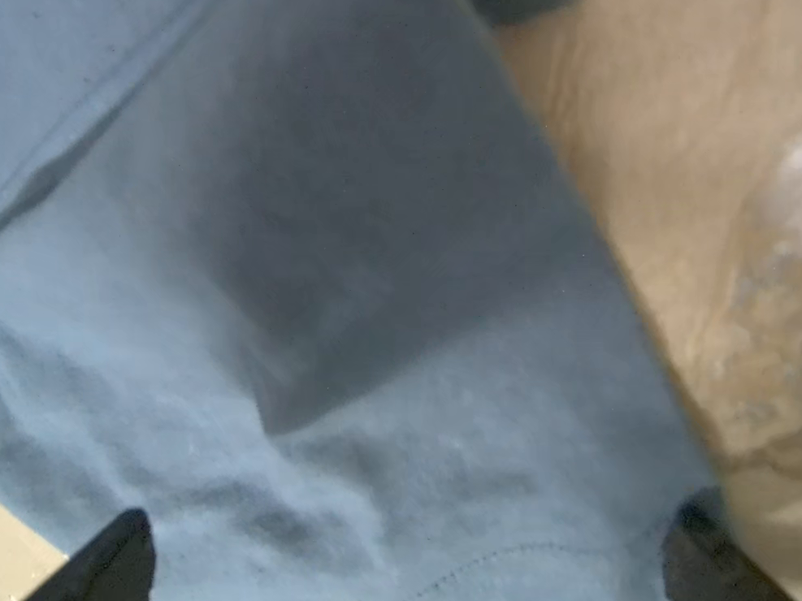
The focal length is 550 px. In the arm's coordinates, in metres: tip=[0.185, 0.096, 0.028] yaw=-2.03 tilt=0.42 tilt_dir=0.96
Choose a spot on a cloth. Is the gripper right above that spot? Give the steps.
Cloth: at (6, 222)
Where the gripper would land: (436, 484)
Gap right in the picture ≈ -0.103 m
Gap up in the picture ≈ 0.038 m
Picture right, in the arm's axes = (cos(yaw), sin(yaw)) = (cos(-2.03), sin(-2.03)) = (-0.443, -0.896)
Picture up, in the arm's axes = (-sin(yaw), cos(yaw)) = (0.896, -0.443)
Move = gap right × picture right + gap up × picture up = -0.103 × (-0.443, -0.896) + 0.038 × (0.896, -0.443) = (0.080, 0.075) m
Goal = tip + move = (0.185, 0.096) + (0.080, 0.075) = (0.265, 0.171) m
Length of the move = √(0.080² + 0.075²) = 0.110 m
Lined up (within 0.02 m)? 0.110 ≥ 0.02, so no
